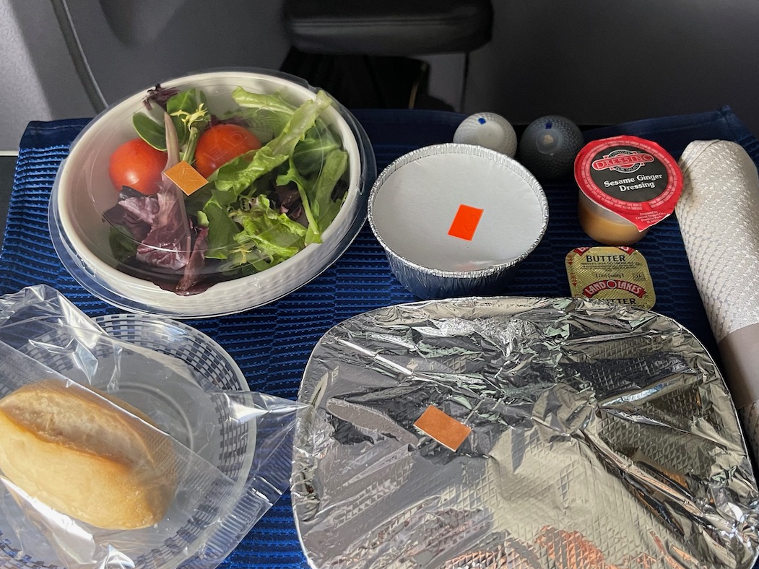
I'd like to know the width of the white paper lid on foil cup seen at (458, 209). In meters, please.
Probably around 0.079m.
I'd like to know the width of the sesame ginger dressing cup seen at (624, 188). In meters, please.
Probably around 0.049m.
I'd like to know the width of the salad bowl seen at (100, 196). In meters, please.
Probably around 0.152m.
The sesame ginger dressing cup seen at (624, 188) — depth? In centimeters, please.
That's 37.9cm.
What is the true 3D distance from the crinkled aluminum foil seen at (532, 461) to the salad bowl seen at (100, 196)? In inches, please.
It's about 9.2in.
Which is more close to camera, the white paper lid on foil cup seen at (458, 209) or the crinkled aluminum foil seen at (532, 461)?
The crinkled aluminum foil.
